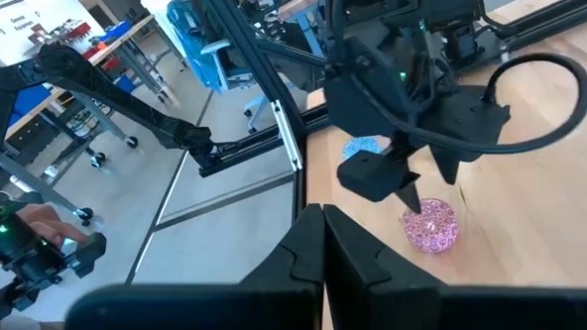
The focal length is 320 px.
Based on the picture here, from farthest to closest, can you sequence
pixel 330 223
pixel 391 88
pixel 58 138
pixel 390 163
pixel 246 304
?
pixel 58 138 → pixel 390 163 → pixel 391 88 → pixel 330 223 → pixel 246 304

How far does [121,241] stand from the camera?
8.341 ft

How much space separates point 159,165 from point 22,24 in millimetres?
2701

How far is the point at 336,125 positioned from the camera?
262 mm

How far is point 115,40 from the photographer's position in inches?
168.57

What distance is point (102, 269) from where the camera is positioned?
2.37m

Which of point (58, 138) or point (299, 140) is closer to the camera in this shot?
point (299, 140)

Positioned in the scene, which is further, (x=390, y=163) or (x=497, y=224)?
(x=497, y=224)

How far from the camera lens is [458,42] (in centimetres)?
58.3

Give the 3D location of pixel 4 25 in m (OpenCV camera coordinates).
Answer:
(-3.433, -1.660, 3.802)

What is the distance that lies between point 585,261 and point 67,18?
5563 millimetres

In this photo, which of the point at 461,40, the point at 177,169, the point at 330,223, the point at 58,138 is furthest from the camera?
the point at 58,138

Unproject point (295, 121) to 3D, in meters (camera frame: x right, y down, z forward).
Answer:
(0.005, -0.095, 0.701)

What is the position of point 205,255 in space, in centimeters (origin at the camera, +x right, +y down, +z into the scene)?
(-52.6, 54.0, 193.3)

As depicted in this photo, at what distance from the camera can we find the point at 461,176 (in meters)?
0.45

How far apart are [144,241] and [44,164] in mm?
2062

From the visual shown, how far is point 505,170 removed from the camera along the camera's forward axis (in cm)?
42.6

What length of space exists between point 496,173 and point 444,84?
8.12 inches

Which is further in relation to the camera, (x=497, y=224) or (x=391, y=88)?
(x=497, y=224)

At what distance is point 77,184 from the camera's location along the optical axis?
4.00 metres

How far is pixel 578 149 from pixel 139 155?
158.63 inches

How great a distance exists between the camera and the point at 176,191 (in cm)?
269.6

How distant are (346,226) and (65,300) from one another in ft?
9.47
